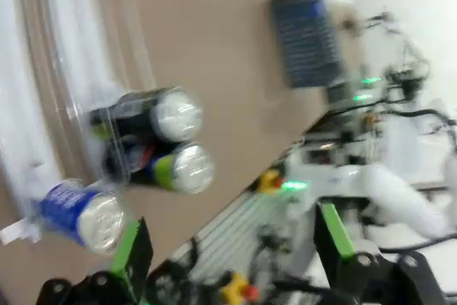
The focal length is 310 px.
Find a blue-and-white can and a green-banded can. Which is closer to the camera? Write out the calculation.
Blue-and-white can: pixel (89, 215), depth ≈ 21.9 cm
Green-banded can: pixel (163, 115), depth ≈ 28.8 cm
Depths: 21.9 < 28.8
Closer to the camera: blue-and-white can
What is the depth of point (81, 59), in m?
0.363
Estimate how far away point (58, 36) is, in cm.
33.4
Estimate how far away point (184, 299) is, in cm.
63.0
